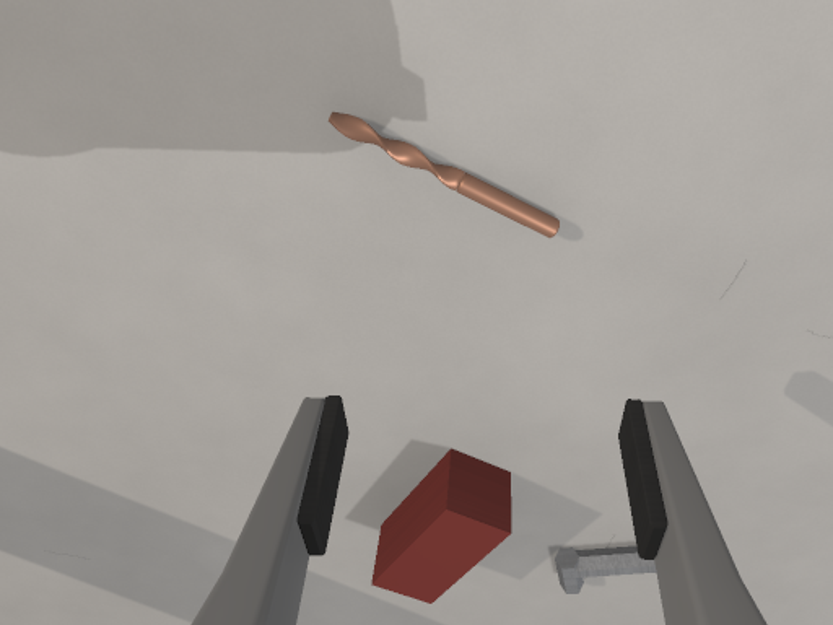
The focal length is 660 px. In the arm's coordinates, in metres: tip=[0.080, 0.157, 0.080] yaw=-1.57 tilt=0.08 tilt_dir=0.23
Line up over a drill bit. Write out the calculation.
Drill bit: at (449, 176)
Spot straight below the gripper: (492, 177)
Error right in the picture ≈ -0.011 m
Error up in the picture ≈ 0.002 m
Picture right, in the arm's axes = (cos(yaw), sin(yaw)) = (cos(-1.57), sin(-1.57)) = (0.001, -1.000)
Picture up, in the arm's axes = (-sin(yaw), cos(yaw)) = (1.000, 0.001)
Move = error right * picture right + error up * picture up = -0.011 * (0.001, -1.000) + 0.002 * (1.000, 0.001) = (0.002, 0.011) m
Target = tip + move = (0.080, 0.157) + (0.002, 0.011) = (0.082, 0.168) m
Distance to move = sqrt(0.002^2 + 0.011^2) = 0.011 m
Already lined up (within 0.02 m)? 0.011 < 0.02, so yes
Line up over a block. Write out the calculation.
Block: at (443, 528)
Spot straight below the gripper: (492, 177)
Error right in the picture ≈ -0.014 m
Error up in the picture ≈ -0.119 m
Picture right, in the arm's axes = (cos(yaw), sin(yaw)) = (cos(-1.57), sin(-1.57)) = (0.001, -1.000)
Picture up, in the arm's axes = (-sin(yaw), cos(yaw)) = (1.000, 0.001)
Move = error right * picture right + error up * picture up = -0.014 * (0.001, -1.000) + (-0.119) * (1.000, 0.001) = (-0.119, 0.014) m
Target = tip + move = (0.080, 0.157) + (-0.119, 0.014) = (-0.039, 0.171) m
Distance to move = sqrt((-0.119)^2 + 0.014^2) = 0.120 m
Already lined up (within 0.02 m)? 0.120 >= 0.02, so no
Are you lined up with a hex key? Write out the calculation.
Hex key: at (597, 565)
Spot straight below the gripper: (492, 177)
Error right in the picture ≈ 0.043 m
Error up in the picture ≈ -0.168 m
Picture right, in the arm's axes = (cos(yaw), sin(yaw)) = (cos(-1.57), sin(-1.57)) = (0.001, -1.000)
Picture up, in the arm's axes = (-sin(yaw), cos(yaw)) = (1.000, 0.001)
Move = error right * picture right + error up * picture up = 0.043 * (0.001, -1.000) + (-0.168) * (1.000, 0.001) = (-0.168, -0.043) m
Target = tip + move = (0.080, 0.157) + (-0.168, -0.043) = (-0.088, 0.114) m
Distance to move = sqrt((-0.168)^2 + (-0.043)^2) = 0.173 m
Lined up (within 0.02 m)? 0.173 >= 0.02, so no
